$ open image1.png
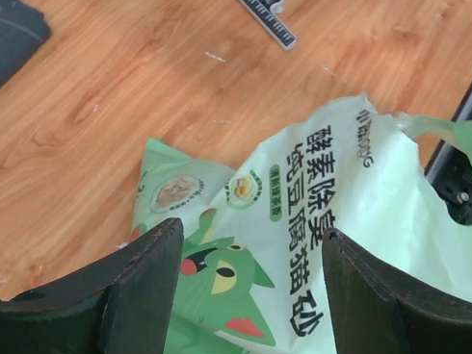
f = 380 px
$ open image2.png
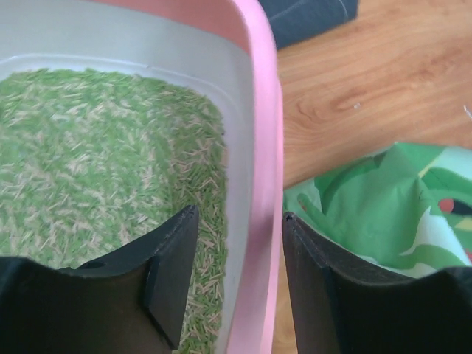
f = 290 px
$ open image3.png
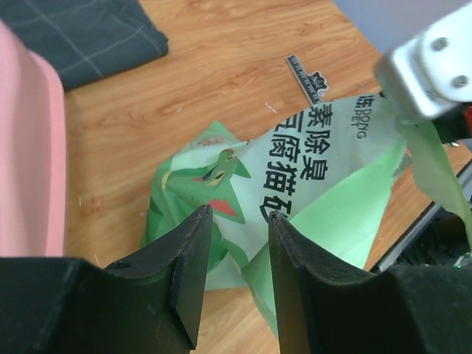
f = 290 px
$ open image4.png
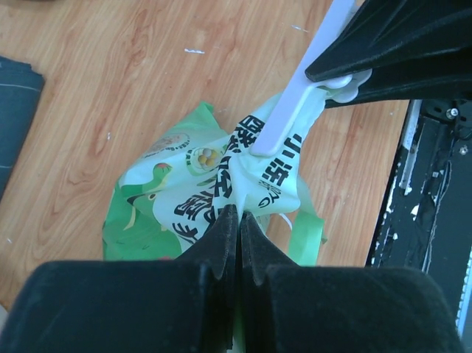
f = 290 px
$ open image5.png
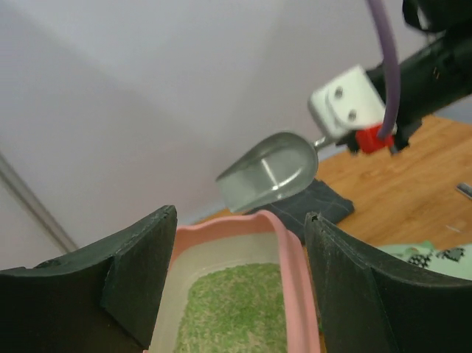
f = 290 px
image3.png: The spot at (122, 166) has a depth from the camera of 0.37 m.
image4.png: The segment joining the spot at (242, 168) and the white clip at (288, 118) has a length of 0.04 m.
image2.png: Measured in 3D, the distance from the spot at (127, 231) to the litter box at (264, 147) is 0.17 m.
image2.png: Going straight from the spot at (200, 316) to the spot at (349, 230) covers 0.15 m.
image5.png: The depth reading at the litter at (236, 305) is 0.56 m.
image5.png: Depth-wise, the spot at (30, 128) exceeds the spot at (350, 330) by 0.53 m.
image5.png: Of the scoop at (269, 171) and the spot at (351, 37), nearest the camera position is the scoop at (269, 171).
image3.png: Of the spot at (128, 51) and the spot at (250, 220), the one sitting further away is the spot at (128, 51).
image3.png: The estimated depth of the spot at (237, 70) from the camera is 0.50 m.
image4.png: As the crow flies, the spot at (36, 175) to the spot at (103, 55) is 0.17 m.
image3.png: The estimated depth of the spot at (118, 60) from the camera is 0.41 m.
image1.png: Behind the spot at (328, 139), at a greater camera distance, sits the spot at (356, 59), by 0.23 m.
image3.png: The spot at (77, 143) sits 0.36 m from the camera.
